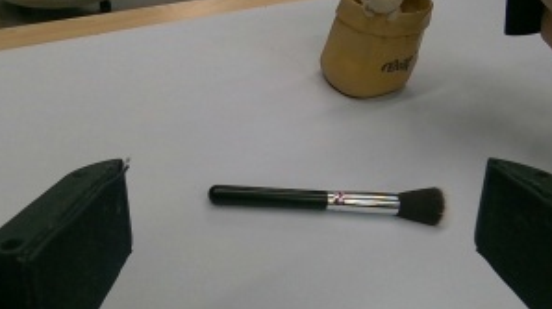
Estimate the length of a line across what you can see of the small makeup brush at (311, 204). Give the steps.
Physical span ≈ 14.3 cm
Edge pixels: (215, 204), (443, 206)
Apparent span = √((443 − 215)² + (206 − 204)²) = 228 px
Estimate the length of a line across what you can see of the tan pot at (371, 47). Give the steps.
Physical span ≈ 7.7 cm
Edge pixels: (331, 25), (417, 54)
Apparent span = √((417 − 331)² + (54 − 25)²) = 91 px
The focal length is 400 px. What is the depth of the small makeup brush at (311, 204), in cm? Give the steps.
Depth = focal length × physical span ÷ apparent span = 400 × 14.3 ÷ 228 = 25.1 cm
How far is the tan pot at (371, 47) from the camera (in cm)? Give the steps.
Depth = focal length × physical span ÷ apparent span = 400 × 7.7 ÷ 91 = 33.8 cm
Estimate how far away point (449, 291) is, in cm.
22.0
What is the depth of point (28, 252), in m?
0.06
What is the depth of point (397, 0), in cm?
29.1
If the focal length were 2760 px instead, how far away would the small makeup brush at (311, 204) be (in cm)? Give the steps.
Depth = focal length × physical span ÷ apparent span = 2760 × 14.3 ÷ 228 = 173.1 cm
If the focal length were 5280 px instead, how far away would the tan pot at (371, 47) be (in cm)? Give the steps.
Depth = focal length × physical span ÷ apparent span = 5280 × 7.7 ÷ 91 = 446.8 cm
